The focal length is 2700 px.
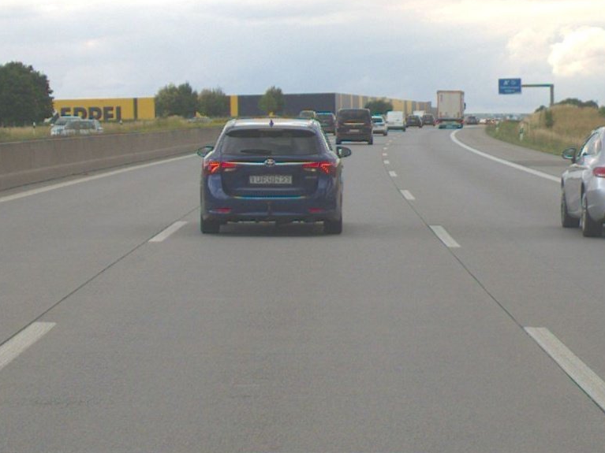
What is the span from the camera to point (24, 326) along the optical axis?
1925 centimetres

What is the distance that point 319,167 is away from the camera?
31.4m

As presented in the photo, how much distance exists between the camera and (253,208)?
103 feet

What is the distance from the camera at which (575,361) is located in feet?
55.3
